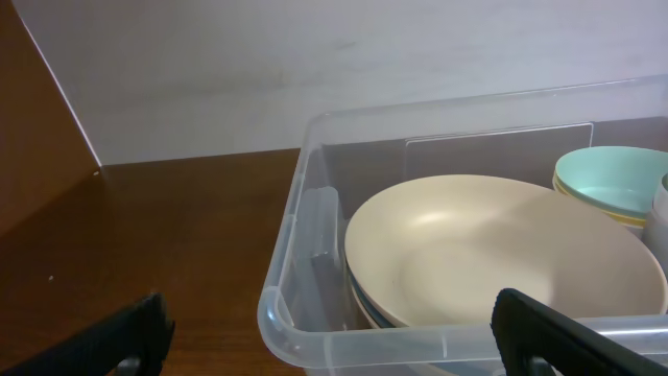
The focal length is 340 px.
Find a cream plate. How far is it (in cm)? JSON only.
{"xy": [455, 236], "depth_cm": 32.2}
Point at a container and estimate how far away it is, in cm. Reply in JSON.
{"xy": [502, 135], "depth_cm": 35.2}
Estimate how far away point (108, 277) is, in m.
0.380
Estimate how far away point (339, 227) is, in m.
0.276
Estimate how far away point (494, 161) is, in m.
0.366
